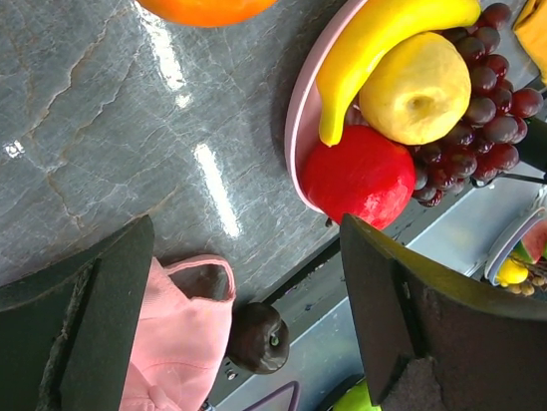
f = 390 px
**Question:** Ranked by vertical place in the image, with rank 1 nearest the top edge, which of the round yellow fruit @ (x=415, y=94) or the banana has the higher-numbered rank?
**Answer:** the round yellow fruit

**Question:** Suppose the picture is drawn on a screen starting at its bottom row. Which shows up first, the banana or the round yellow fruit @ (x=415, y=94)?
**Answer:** the round yellow fruit

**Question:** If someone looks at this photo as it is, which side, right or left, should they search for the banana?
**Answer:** right

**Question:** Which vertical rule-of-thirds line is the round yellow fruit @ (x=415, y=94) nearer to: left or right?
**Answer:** right

